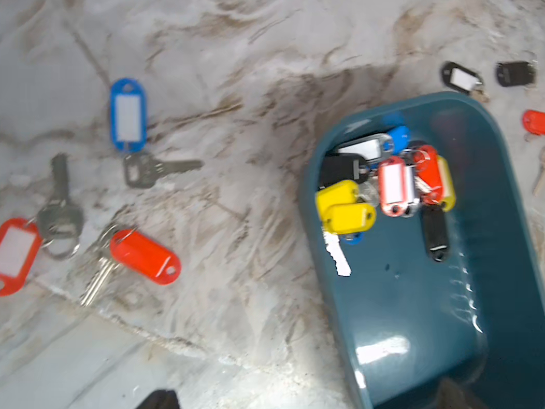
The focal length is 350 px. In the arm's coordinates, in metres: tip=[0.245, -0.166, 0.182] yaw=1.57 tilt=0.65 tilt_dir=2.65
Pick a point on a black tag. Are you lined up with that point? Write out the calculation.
Black tag: pixel (434, 233)
Spot straight below the gripper: (231, 302)
Gap right in the picture ≈ 0.172 m
Gap up in the picture ≈ 0.047 m
Picture right, in the arm's axes = (cos(yaw), sin(yaw)) = (cos(1.57), sin(1.57)) = (0.001, 1.000)
Picture up, in the arm's axes = (-sin(yaw), cos(yaw)) = (-1.000, 0.001)
Move = gap right × picture right + gap up × picture up = 0.172 × (0.001, 1.000) + 0.047 × (-1.000, 0.001) = (-0.047, 0.172) m
Target = tip + move = (0.245, -0.166) + (-0.047, 0.172) = (0.198, 0.006) m
Length of the move = √((-0.047)² + 0.172²) = 0.178 m
Lined up (within 0.02 m)? 0.178 ≥ 0.02, so no
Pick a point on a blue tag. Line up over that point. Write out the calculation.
Blue tag: pixel (127, 114)
Spot straight below the gripper: (231, 302)
Gap right in the picture ≈ -0.072 m
Gap up in the picture ≈ 0.121 m
Picture right, in the arm's axes = (cos(yaw), sin(yaw)) = (cos(1.57), sin(1.57)) = (0.001, 1.000)
Picture up, in the arm's axes = (-sin(yaw), cos(yaw)) = (-1.000, 0.001)
Move = gap right × picture right + gap up × picture up = -0.072 × (0.001, 1.000) + 0.121 × (-1.000, 0.001) = (-0.121, -0.072) m
Target = tip + move = (0.245, -0.166) + (-0.121, -0.072) = (0.124, -0.238) m
Length of the move = √((-0.121)² + (-0.072)²) = 0.141 m
Lined up already (within 0.02 m)? 0.141 ≥ 0.02, so no
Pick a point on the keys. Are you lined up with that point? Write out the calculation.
Keys: pixel (388, 184)
Spot straight below the gripper: (231, 302)
Gap right in the picture ≈ 0.122 m
Gap up in the picture ≈ 0.084 m
Picture right, in the arm's axes = (cos(yaw), sin(yaw)) = (cos(1.57), sin(1.57)) = (0.001, 1.000)
Picture up, in the arm's axes = (-sin(yaw), cos(yaw)) = (-1.000, 0.001)
Move = gap right × picture right + gap up × picture up = 0.122 × (0.001, 1.000) + 0.084 × (-1.000, 0.001) = (-0.084, 0.122) m
Target = tip + move = (0.245, -0.166) + (-0.084, 0.122) = (0.161, -0.044) m
Length of the move = √((-0.084)² + 0.122²) = 0.148 m
Lined up (within 0.02 m)? 0.148 ≥ 0.02, so no
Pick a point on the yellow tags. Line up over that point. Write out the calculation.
Yellow tags: pixel (342, 209)
Spot straight below the gripper: (231, 302)
Gap right in the picture ≈ 0.079 m
Gap up in the picture ≈ 0.064 m
Picture right, in the arm's axes = (cos(yaw), sin(yaw)) = (cos(1.57), sin(1.57)) = (0.001, 1.000)
Picture up, in the arm's axes = (-sin(yaw), cos(yaw)) = (-1.000, 0.001)
Move = gap right × picture right + gap up × picture up = 0.079 × (0.001, 1.000) + 0.064 × (-1.000, 0.001) = (-0.064, 0.079) m
Target = tip + move = (0.245, -0.166) + (-0.064, 0.079) = (0.181, -0.087) m
Length of the move = √((-0.064)² + 0.079²) = 0.102 m
Lined up already (within 0.02 m)? 0.102 ≥ 0.02, so no
